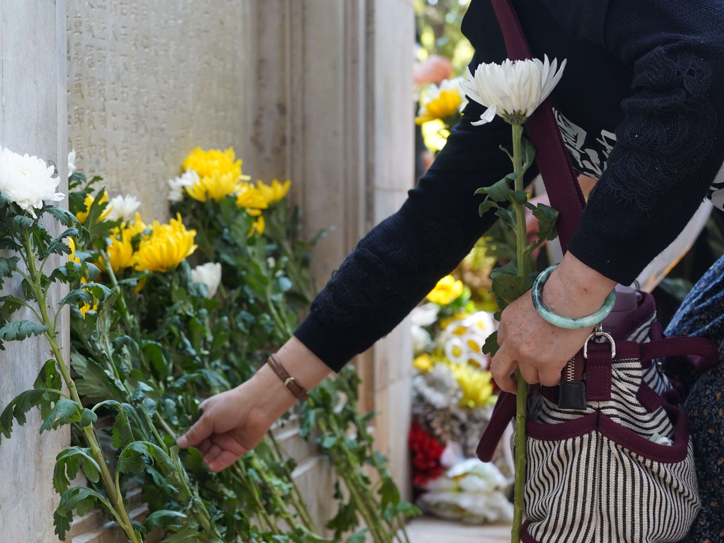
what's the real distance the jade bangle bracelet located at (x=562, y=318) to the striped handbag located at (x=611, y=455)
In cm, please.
13.1

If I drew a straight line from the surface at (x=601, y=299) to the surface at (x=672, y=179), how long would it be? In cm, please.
11.4

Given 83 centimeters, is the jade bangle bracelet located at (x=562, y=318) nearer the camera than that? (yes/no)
no

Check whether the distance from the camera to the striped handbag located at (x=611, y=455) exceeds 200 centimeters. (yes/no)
no

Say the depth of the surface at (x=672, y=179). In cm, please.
113.0

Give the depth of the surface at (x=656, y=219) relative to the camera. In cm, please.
114.1

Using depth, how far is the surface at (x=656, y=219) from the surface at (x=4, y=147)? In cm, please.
58.4

